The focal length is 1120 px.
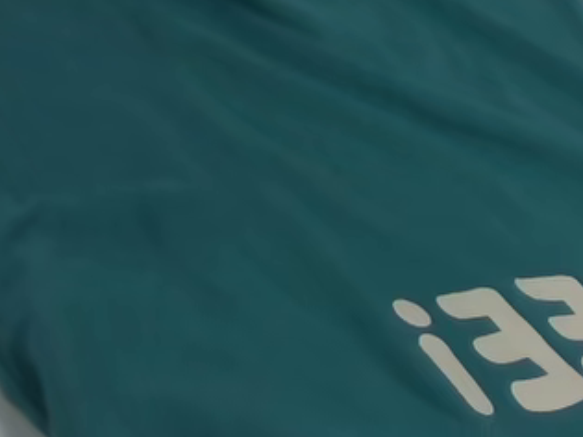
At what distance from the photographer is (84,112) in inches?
15.20

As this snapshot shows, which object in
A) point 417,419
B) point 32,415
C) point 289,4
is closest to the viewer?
point 32,415

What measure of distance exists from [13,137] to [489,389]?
0.553 feet

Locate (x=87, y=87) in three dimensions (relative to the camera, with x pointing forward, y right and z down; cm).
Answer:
(40.0, -7.2, -4.6)

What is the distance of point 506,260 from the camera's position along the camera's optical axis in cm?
41.2

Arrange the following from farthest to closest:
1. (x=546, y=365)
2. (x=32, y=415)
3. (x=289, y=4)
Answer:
1. (x=289, y=4)
2. (x=546, y=365)
3. (x=32, y=415)

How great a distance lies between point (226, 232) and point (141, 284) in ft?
0.148

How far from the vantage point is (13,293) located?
0.296m

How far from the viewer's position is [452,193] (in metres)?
0.436

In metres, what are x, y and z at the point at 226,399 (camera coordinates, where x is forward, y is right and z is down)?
(0.298, -0.017, 0.048)

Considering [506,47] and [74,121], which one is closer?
[74,121]

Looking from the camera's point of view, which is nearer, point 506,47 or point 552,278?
point 552,278

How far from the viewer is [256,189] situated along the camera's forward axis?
0.388 metres

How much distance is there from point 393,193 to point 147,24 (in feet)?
0.398

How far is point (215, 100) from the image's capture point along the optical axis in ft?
1.399

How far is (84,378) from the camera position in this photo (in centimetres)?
27.7

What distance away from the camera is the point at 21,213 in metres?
0.329

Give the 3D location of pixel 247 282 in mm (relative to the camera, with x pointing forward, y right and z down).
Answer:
(344, -14, 20)

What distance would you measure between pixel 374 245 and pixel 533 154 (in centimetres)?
13.0

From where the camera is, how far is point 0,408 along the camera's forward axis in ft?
0.901

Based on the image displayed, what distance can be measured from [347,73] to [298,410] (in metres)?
0.213

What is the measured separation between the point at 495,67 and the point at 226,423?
1.018ft

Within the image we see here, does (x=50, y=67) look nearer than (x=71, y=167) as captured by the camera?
No
